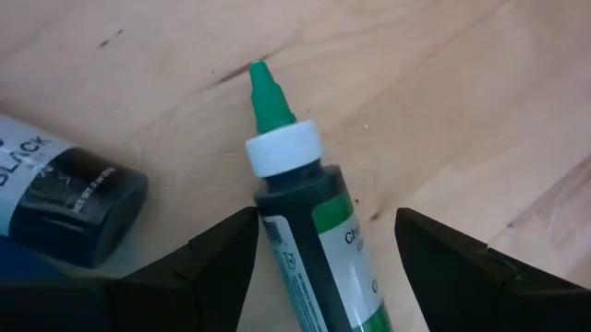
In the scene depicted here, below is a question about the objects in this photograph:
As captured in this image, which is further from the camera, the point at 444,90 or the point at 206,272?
the point at 444,90

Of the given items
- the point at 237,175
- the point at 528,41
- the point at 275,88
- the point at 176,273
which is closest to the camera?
the point at 176,273

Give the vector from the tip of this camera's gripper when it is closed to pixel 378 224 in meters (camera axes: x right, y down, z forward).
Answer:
(0.028, 0.008, 0.035)

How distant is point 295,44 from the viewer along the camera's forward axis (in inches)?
5.14

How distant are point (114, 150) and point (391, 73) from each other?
0.411ft

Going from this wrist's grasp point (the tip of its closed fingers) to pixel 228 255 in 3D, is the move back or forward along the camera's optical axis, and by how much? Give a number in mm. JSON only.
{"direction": "back", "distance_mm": 34}

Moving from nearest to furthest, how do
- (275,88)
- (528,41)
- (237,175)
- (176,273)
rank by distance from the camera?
1. (176,273)
2. (275,88)
3. (237,175)
4. (528,41)

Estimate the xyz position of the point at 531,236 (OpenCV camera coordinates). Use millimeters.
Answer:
(129, 38, 164)

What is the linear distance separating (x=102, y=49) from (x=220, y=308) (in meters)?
0.11

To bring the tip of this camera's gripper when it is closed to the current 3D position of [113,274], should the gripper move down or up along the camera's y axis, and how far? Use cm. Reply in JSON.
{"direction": "down", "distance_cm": 2.4}

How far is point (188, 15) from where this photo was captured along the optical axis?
0.397ft

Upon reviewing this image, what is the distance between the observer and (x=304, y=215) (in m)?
0.10

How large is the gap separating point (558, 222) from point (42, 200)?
236 millimetres

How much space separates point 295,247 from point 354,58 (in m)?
0.09

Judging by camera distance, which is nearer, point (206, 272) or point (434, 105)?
point (206, 272)

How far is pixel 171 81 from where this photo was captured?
12.1 cm

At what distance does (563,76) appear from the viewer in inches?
6.33

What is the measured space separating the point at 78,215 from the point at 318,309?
3.21 inches

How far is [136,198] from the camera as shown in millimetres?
108

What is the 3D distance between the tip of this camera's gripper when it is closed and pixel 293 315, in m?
0.06

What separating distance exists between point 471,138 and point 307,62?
9.2 cm

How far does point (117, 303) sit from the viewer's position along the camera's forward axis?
38mm

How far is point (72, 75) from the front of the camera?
0.11 metres

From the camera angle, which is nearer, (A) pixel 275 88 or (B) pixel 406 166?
(A) pixel 275 88

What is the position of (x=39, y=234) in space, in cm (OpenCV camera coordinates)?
(-7.6, 1.9, 8.7)

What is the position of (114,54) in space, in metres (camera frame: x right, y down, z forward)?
(-0.072, -0.045, 0.116)

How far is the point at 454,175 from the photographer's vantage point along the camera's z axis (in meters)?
0.15
